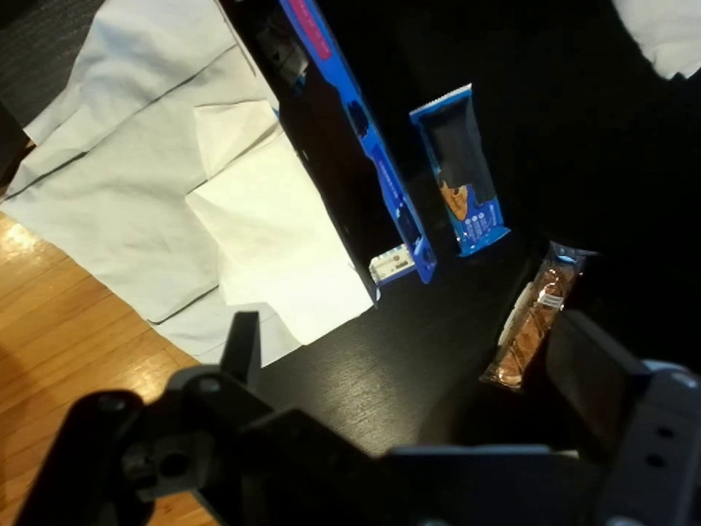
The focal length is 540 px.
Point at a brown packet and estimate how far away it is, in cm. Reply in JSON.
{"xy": [532, 319], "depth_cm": 50.2}
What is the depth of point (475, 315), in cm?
51.8
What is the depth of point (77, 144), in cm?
40.5
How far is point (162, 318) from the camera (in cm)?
48.1
